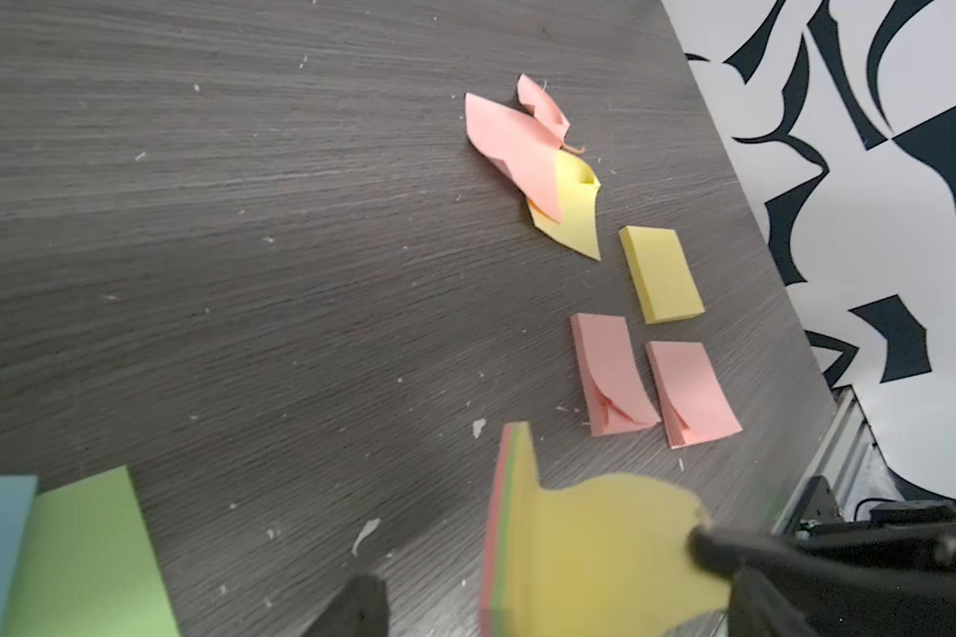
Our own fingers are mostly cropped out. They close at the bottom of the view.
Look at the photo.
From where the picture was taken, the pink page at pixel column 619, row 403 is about 34.6 centimetres away.
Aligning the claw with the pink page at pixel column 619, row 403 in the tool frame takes 4.8 centimetres right and 12.2 centimetres down.
